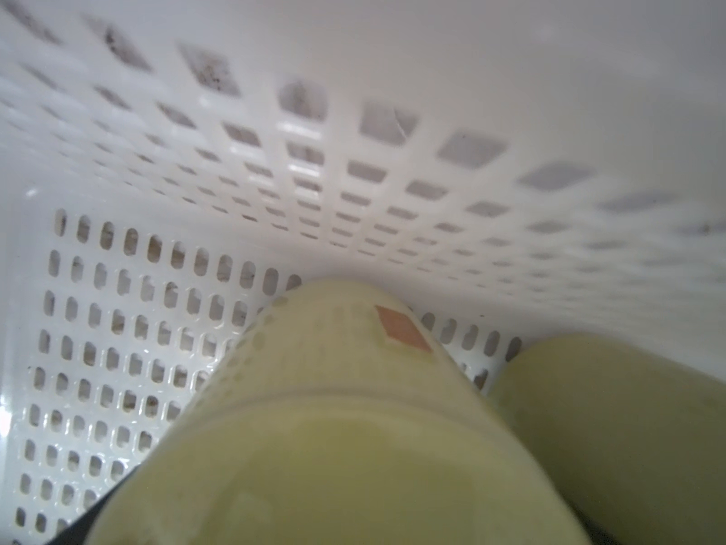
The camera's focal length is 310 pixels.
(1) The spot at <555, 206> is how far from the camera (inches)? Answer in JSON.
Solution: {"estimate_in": 2.1}
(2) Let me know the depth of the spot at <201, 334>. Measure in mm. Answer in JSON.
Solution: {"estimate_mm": 122}
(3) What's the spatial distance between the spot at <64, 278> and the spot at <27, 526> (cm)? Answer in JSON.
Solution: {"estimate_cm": 11.1}
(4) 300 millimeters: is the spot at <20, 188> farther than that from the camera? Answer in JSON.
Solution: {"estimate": false}
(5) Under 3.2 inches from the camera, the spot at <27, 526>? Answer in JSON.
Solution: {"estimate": false}
